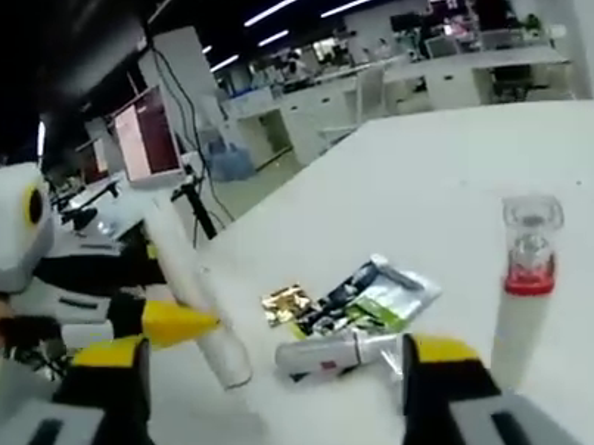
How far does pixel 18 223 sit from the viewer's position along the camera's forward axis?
0.12 m

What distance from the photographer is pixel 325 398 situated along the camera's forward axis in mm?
263

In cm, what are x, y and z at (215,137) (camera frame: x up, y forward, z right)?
(115.2, 400.0, -110.0)

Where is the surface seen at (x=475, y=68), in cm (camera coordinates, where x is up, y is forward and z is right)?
(109.0, 178.2, 133.3)

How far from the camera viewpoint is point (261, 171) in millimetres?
3736

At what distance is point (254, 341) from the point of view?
0.36 meters

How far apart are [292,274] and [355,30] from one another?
5.93 metres

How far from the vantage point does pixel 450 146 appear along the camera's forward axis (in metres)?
0.67

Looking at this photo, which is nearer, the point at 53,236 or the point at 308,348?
the point at 53,236

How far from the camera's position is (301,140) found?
10.045 feet

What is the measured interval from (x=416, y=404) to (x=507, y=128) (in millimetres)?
817

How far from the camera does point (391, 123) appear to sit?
1.04 meters

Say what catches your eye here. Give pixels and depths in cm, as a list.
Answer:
- tube (212, 344): 20.0 cm
- upright bottle (522, 292): 14.7 cm
- small gold packet (286, 299): 41.5 cm

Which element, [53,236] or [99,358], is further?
[53,236]

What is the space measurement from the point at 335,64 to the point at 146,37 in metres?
5.25

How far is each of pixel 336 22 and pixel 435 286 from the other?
593.4cm

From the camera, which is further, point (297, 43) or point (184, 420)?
point (297, 43)

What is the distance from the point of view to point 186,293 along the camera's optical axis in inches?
7.27
